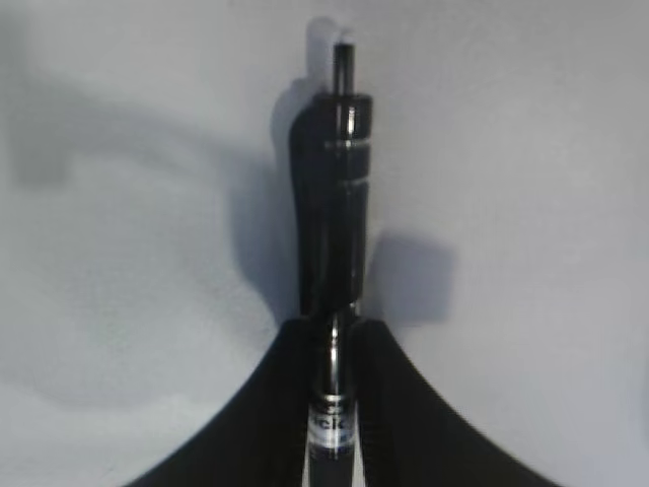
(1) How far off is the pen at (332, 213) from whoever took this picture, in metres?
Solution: I'd say 0.099 m.
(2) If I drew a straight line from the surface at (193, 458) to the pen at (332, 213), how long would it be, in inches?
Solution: I'd say 2.0 in.
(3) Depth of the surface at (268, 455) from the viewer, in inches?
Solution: 2.7 in.
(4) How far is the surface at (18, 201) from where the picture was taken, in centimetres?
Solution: Roughly 10.3 cm from the viewpoint.
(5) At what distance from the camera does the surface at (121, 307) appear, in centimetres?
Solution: Roughly 11.4 cm.
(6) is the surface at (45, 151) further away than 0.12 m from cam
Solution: no
